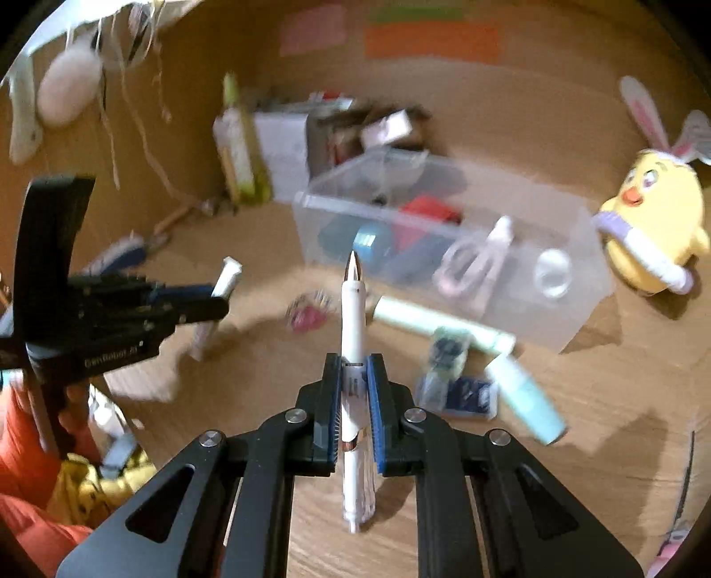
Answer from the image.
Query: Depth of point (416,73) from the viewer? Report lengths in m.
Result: 0.30 m
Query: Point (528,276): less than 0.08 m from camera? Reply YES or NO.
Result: NO
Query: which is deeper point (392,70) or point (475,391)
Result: Point (392,70)
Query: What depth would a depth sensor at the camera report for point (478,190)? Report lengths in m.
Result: 0.27 m
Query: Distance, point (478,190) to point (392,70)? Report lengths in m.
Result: 0.24 m
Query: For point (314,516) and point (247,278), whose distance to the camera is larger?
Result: Point (247,278)
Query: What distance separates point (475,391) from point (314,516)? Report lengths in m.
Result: 0.12 m
